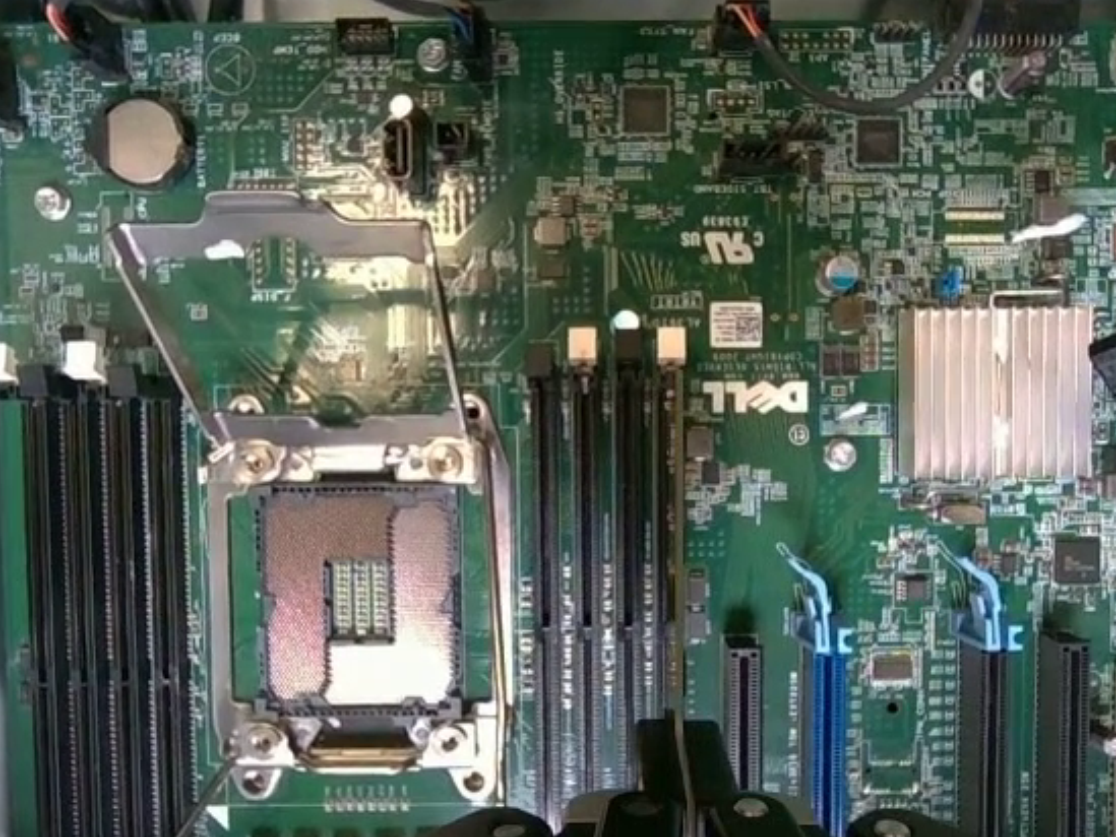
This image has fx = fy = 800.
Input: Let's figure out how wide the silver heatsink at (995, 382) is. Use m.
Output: 0.045 metres.
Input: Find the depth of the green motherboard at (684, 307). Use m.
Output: 0.202 metres.
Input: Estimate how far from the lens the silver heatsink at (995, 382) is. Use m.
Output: 0.193 metres.
